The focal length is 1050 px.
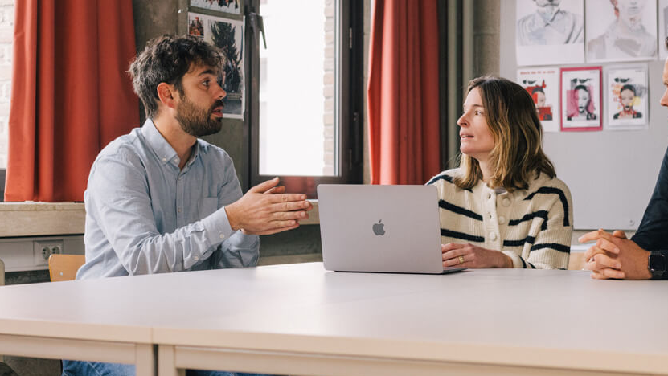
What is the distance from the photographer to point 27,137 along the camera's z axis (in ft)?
9.66

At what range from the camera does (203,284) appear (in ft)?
6.72

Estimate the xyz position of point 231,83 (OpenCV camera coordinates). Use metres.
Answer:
(-0.37, -0.37, 3.77)

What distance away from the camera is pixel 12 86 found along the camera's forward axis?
9.65 feet

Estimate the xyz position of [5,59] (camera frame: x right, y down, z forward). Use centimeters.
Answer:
(-99, -39, 319)

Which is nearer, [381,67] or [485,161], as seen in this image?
[485,161]

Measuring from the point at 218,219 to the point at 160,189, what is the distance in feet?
1.01

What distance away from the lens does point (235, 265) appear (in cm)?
271

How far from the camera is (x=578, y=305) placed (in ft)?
5.32

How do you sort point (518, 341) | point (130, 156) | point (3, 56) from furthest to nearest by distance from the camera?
point (3, 56), point (130, 156), point (518, 341)

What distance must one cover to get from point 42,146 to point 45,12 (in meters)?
0.38

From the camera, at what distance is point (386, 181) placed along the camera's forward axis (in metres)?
4.32

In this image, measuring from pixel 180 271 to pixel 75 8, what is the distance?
1052 millimetres

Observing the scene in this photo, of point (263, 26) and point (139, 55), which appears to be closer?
point (139, 55)

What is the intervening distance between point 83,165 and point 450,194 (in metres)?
1.07

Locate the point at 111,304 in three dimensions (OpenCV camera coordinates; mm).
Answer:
(-356, 186, 1687)

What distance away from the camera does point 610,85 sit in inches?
175

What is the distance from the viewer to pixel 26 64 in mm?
2955

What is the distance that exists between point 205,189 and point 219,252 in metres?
0.18

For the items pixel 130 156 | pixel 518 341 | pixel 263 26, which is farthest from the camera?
pixel 263 26

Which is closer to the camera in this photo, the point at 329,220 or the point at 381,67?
the point at 329,220

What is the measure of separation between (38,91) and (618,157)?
8.24 ft

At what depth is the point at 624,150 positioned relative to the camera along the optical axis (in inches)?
174
